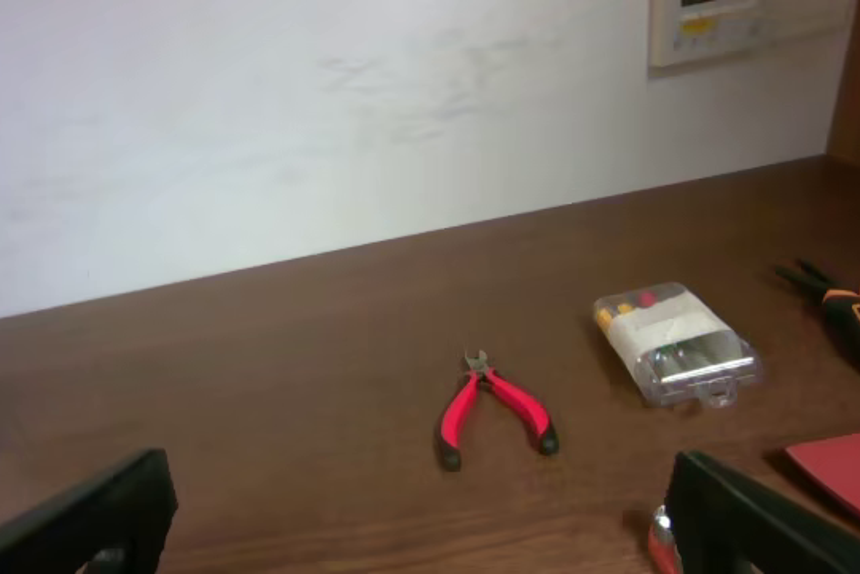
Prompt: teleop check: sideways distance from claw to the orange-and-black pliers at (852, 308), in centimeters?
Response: From here, 29.8 centimeters right.

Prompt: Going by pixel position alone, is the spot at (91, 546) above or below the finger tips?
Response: In the picture, the spot at (91, 546) is below the finger tips.

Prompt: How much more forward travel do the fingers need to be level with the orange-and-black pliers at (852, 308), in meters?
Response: 0.242 meters ahead.

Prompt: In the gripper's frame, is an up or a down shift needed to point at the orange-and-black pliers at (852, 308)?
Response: You'd move down.

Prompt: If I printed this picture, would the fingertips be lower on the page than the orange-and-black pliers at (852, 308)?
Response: Yes.

